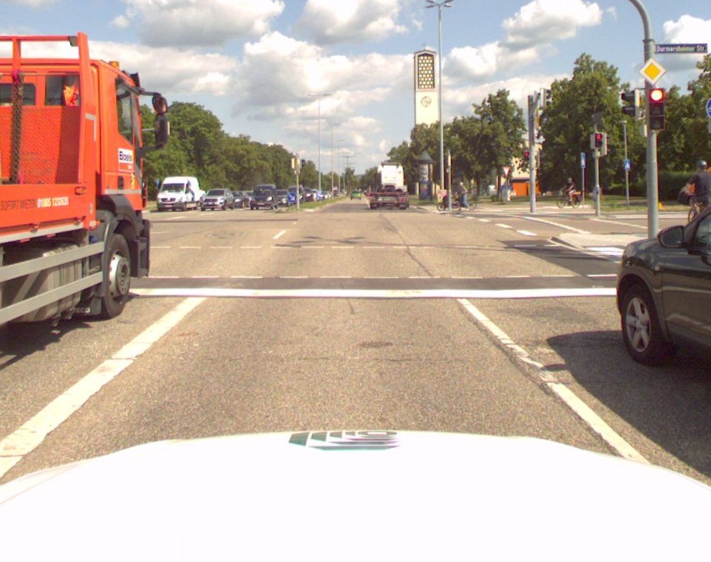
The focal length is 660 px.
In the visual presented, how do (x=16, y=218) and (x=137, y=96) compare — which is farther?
(x=137, y=96)

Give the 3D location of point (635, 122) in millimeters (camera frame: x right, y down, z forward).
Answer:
(24980, -14091, 58902)

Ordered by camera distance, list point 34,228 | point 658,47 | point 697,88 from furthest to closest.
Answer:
point 697,88, point 658,47, point 34,228

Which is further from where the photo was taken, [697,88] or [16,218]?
[697,88]

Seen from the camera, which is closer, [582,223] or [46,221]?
[46,221]

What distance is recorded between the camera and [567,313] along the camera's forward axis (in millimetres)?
7744

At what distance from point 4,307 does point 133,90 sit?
3088 millimetres

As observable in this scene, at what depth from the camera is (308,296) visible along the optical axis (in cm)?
879

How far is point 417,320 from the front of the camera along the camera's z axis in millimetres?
7385

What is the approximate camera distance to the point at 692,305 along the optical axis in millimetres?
4800

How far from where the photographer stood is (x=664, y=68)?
12.7 metres

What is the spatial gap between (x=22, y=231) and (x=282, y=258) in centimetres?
790

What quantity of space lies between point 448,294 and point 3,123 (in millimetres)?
5680

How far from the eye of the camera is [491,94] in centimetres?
5711

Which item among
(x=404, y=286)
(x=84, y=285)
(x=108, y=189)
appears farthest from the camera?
(x=404, y=286)

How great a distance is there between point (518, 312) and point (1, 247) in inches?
211

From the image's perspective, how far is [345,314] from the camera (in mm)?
7479

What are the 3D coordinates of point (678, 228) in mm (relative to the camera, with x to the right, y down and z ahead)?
(2389, -402, 5015)

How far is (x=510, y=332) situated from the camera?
655 centimetres

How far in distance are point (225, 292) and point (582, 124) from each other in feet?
180

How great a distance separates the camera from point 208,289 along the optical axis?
917 centimetres

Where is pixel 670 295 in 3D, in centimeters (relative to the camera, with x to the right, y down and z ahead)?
(229, 8, 502)

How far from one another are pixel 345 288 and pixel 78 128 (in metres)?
4.25
